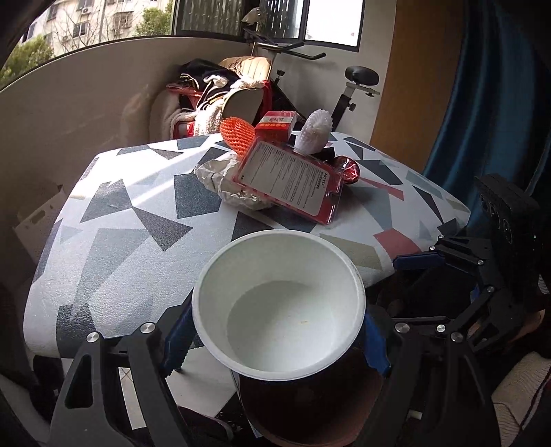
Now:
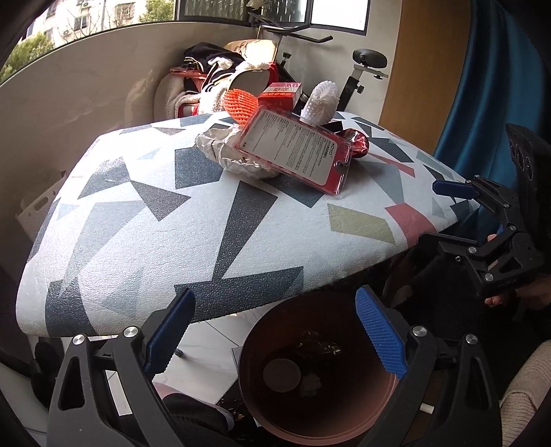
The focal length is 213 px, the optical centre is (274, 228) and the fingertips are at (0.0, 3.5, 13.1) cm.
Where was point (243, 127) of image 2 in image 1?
[241, 159]
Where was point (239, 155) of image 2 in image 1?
[237, 188]
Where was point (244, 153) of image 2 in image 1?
[242, 186]
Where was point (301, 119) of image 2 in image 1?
[295, 150]
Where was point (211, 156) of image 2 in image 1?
[211, 188]
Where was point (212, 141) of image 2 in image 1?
[212, 175]
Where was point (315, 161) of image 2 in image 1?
[308, 192]
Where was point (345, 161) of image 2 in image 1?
[337, 191]
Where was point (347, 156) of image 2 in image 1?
[338, 186]
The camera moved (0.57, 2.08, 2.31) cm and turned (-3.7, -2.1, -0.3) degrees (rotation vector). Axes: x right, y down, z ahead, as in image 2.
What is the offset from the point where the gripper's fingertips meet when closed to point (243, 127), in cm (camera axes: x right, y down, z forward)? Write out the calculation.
Same point in image 1: (241, 159)
Lens distortion: too large to triangulate
Estimated depth ≈ 28.6 cm
Right of the camera ≈ -4.5 cm
Down from the camera ≈ -14.9 cm
From the fingertips = (right, down, depth) - fingertips = (-4.5, -14.9, 28.6) - (0.0, 3.5, 13.1) = (-4.5, -18.4, 15.5) cm
Between the fingers? no
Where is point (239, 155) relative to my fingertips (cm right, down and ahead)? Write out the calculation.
Same point in image 1: (237, 188)
Lens distortion: too large to triangulate
Estimated depth ≈ 26.4 cm
Right of the camera ≈ -4.6 cm
Down from the camera ≈ -9.6 cm
From the fingertips = (right, down, depth) - fingertips = (-4.6, -9.6, 26.4) - (0.0, 3.5, 13.1) = (-4.6, -13.1, 13.3) cm
Between the fingers? no
